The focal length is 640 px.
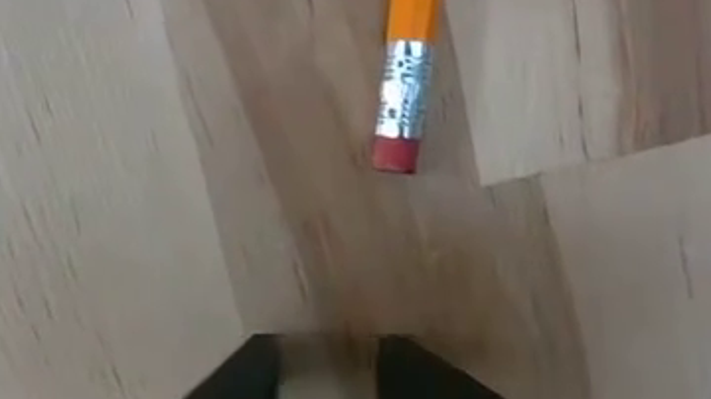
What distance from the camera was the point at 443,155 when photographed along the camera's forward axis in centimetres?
11.0

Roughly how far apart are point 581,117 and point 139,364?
8.6cm

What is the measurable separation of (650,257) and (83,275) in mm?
97

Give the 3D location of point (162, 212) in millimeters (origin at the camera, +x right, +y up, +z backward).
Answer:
(-32, -2, -105)

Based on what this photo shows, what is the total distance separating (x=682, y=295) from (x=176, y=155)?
0.090 meters

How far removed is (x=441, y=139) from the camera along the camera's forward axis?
109 millimetres

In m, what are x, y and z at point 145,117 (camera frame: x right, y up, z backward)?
(-0.035, 0.014, -0.104)

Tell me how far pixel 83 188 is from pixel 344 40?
0.162ft

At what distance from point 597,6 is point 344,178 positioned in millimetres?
49

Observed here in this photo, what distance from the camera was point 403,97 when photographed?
0.102m

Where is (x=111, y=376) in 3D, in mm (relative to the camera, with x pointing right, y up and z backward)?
(-43, -31, -106)

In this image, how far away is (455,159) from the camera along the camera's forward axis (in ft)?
0.360

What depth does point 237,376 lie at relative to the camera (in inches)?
3.27

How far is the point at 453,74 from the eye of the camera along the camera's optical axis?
109 millimetres

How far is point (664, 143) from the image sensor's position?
11.3 centimetres

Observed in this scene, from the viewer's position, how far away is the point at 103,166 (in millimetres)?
103

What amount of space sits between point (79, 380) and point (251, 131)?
53 mm

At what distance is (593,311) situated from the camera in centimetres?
11.4
